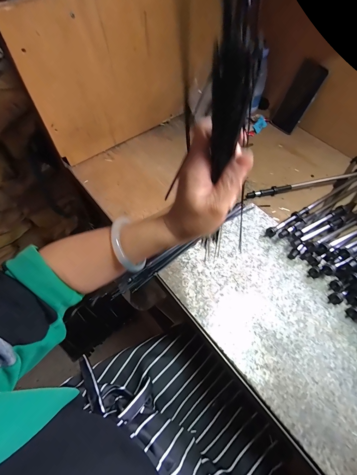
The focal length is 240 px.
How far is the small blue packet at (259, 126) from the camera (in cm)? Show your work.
Edge pixels: (265, 119), (253, 131)
Real size across the line of sight: about 4.7 cm
Apparent size = sqrt((265 - 253)^2 + (131 - 119)^2) = 17 px
Distance = focal length * real size / apparent size = 240 * 4.7 / 17 = 66.4 cm
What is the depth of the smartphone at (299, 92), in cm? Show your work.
Edge pixels: (318, 63), (278, 129)
Real size across the line of sight: about 19.9 cm
Apparent size = sqrt((318 - 278)^2 + (129 - 63)^2) = 77 px
Distance = focal length * real size / apparent size = 240 * 19.9 / 77 = 62.0 cm
